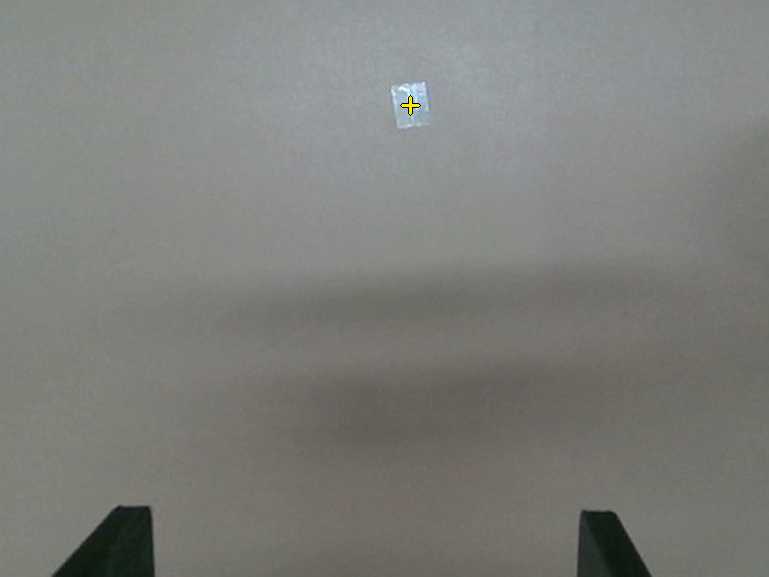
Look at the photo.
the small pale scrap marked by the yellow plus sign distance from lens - 51 cm.
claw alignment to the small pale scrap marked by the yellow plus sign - 1 cm right, 14 cm up.
